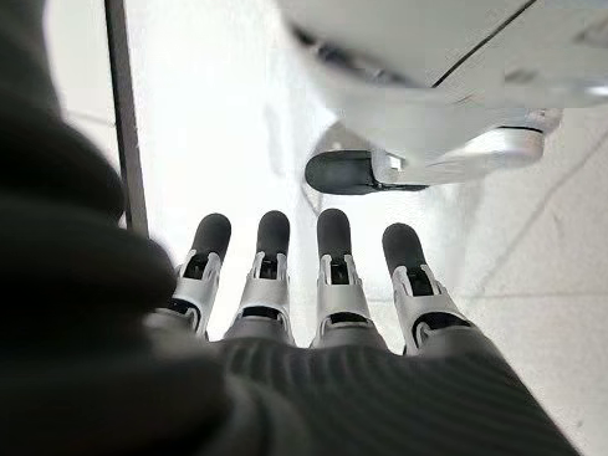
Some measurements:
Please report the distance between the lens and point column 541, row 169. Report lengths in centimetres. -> Estimated at 52.9cm.
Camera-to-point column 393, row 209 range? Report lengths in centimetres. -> Estimated at 56.7cm.
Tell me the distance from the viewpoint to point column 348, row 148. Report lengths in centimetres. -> The depth is 56.5cm.
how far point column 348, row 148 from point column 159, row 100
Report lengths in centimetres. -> 32.1cm or so.
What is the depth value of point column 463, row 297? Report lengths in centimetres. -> Depth: 55.9cm.
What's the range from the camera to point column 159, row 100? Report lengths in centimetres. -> Roughly 59.5cm from the viewpoint.
